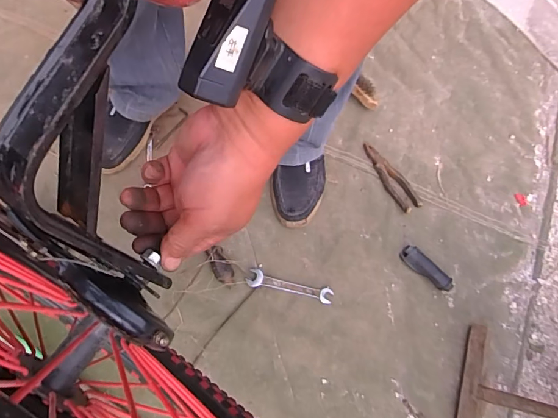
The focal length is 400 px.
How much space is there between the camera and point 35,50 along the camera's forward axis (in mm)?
860

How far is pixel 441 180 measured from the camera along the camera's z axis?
84.4cm

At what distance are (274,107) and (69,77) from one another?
0.391ft

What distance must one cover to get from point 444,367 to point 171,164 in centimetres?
60.1

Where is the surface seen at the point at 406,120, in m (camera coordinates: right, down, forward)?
(0.276, -0.194, 0.894)

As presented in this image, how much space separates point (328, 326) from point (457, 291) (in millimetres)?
245

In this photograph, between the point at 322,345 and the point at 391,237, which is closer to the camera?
the point at 322,345

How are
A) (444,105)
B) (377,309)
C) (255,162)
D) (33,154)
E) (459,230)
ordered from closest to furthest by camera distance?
(33,154) < (255,162) < (377,309) < (459,230) < (444,105)

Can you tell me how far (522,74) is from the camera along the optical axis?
0.99 meters

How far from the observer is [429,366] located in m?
0.68

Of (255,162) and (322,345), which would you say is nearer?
(255,162)

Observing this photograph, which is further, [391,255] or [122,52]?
[391,255]

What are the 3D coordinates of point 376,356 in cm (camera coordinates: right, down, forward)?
(16.3, 24.9, 68.8)

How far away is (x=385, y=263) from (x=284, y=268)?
189 millimetres

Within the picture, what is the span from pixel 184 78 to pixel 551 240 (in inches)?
32.98

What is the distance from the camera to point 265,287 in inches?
28.06

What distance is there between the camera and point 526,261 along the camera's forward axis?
78.6cm

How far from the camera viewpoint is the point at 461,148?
2.868 ft

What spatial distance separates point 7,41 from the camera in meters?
0.85

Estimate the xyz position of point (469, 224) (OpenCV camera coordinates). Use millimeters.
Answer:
(370, 30, 810)

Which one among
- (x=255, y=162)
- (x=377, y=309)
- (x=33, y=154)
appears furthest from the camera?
(x=377, y=309)

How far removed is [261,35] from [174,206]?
15.8 centimetres

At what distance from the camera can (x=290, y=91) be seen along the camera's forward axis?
24.4 cm
